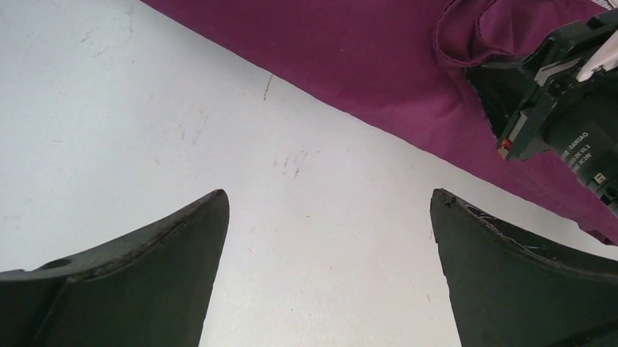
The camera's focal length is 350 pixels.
- fingers to the cloth at (367, 30) forward along the tool axis: 22 cm
- the cloth at (367, 30) left-right relation to gripper: right
